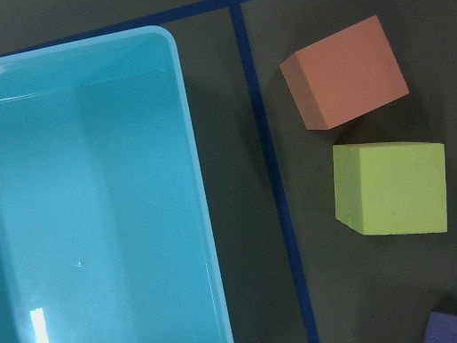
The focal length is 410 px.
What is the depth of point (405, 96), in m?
0.345
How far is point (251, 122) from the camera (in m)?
0.351
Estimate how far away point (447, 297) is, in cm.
35.3
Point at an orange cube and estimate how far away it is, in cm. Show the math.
Pixel: (346, 75)
Endpoints: (326, 37), (360, 114)
Span in pixels = sqrt((360 - 326)^2 + (114 - 37)^2) = 84 px
Actual span: about 6.0 cm
Distance = focal length * actual span / span in pixels = 410 * 6.0 / 84 = 29.3 cm
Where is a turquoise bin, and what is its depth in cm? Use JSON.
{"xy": [54, 237], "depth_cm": 36.2}
